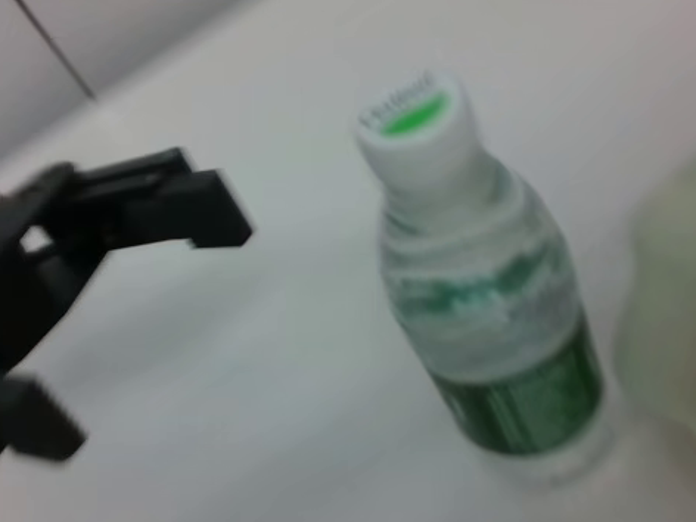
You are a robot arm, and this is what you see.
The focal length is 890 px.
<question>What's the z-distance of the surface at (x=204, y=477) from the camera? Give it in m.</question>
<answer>0.407 meters</answer>
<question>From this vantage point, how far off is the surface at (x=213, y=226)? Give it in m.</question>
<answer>0.321 meters</answer>
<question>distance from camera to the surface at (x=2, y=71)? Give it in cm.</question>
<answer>66.8 centimeters</answer>
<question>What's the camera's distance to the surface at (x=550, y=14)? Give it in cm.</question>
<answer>52.5 centimeters</answer>
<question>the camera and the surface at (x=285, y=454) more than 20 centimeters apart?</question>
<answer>yes</answer>
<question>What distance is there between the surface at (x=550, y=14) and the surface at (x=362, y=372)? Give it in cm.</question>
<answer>25.0 centimeters</answer>
